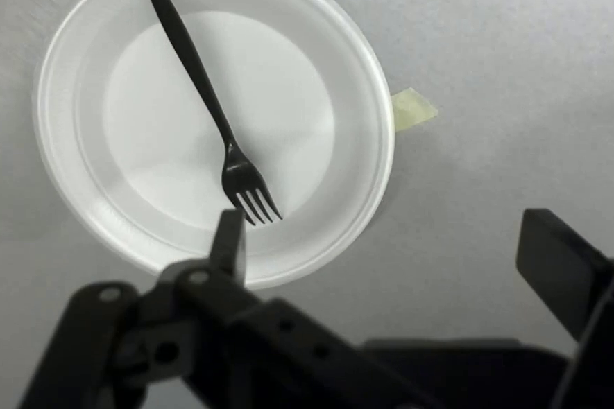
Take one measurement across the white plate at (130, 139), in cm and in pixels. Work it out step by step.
Real size ~ 21.9 cm
Edges: (35, 89), (392, 141)
Apparent size = sqrt((392 - 35)**2 + (141 - 89)**2) = 361 px
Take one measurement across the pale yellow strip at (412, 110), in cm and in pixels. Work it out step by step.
Real size ~ 2.3 cm
Edges: (404, 90), (418, 123)
Apparent size = sqrt((418 - 404)**2 + (123 - 90)**2) = 36 px
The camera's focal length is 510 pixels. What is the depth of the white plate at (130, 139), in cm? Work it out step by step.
Distance = focal length * real size / apparent size = 510 * 21.9 / 361 = 30.9 cm
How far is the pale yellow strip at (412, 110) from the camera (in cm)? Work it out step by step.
Distance = focal length * real size / apparent size = 510 * 2.3 / 36 = 32.6 cm
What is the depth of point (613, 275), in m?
0.118
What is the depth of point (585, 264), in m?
0.126
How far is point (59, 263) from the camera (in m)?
0.395
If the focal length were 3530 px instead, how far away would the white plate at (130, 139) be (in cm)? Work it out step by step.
Distance = focal length * real size / apparent size = 3530 * 21.9 / 361 = 214.1 cm
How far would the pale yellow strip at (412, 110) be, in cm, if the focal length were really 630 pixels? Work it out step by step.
Distance = focal length * real size / apparent size = 630 * 2.3 / 36 = 40.2 cm
